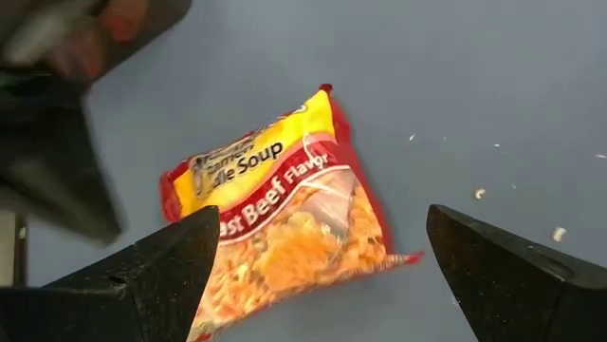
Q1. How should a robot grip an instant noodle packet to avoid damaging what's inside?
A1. Grip it gently, since squeezing hard could crush the brittle dry noodles or tear the thin wrapper.

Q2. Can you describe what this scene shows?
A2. A red and yellow packet of beef flavor ramen noodle soup lies on a plain grey surface, with a few small pale crumbs scattered to its right. Dark gripper fingers reach in from the bottom of the view, and a blurry dark object fills the upper left.

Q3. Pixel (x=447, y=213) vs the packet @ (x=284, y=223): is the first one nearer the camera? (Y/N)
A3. Y.

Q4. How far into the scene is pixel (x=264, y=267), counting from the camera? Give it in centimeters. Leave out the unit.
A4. 15

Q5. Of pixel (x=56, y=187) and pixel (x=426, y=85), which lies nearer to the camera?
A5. pixel (x=56, y=187)

